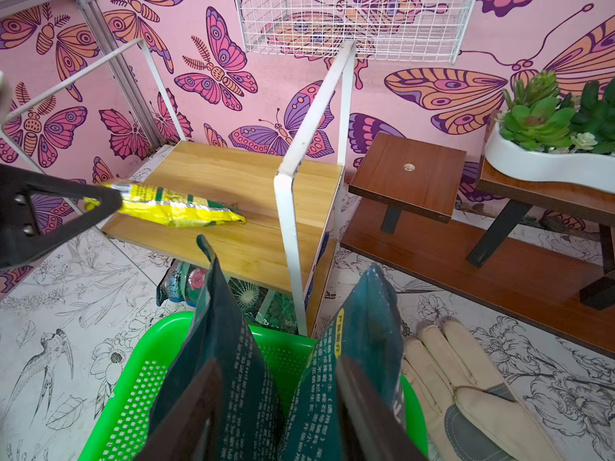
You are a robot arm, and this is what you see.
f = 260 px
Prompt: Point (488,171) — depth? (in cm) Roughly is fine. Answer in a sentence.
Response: The z-distance from the camera to point (488,171) is 33 centimetres.

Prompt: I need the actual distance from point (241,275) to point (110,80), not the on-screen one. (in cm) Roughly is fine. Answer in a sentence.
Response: A straight line from point (241,275) to point (110,80) would be 74 centimetres long.

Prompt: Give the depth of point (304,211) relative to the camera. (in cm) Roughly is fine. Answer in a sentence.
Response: The range from the camera to point (304,211) is 33 centimetres.

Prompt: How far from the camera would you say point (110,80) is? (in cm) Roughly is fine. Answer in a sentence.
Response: The camera's distance to point (110,80) comes out to 65 centimetres.

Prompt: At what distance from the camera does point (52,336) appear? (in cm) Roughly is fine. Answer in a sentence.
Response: Point (52,336) lies at roughly 45 centimetres from the camera.

